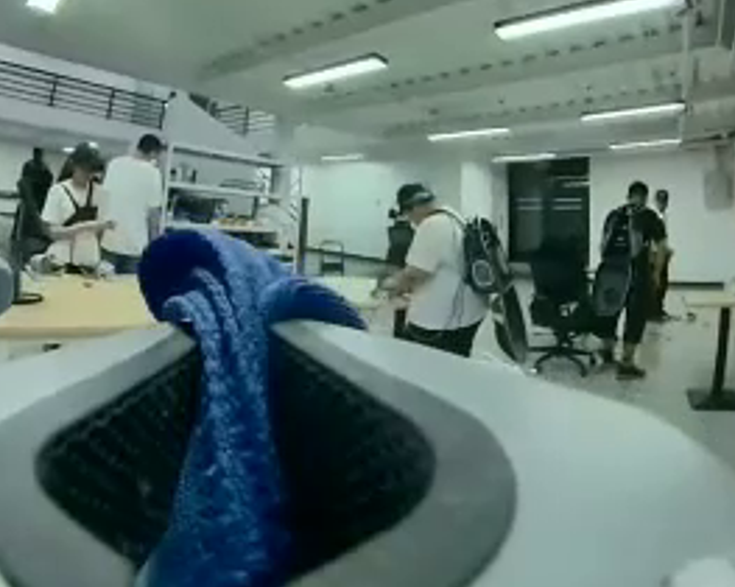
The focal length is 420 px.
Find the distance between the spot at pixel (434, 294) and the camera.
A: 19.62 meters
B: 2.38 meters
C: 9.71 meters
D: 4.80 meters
B
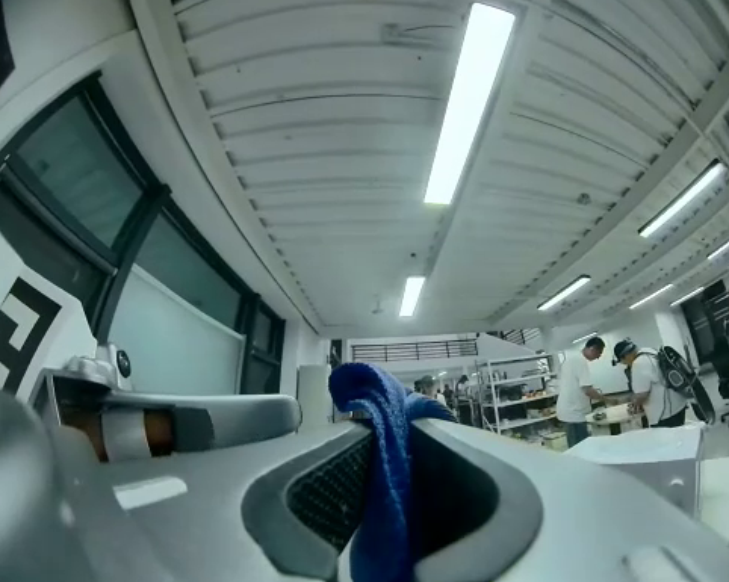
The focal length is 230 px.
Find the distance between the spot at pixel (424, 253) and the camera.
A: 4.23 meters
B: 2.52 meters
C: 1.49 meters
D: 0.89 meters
B
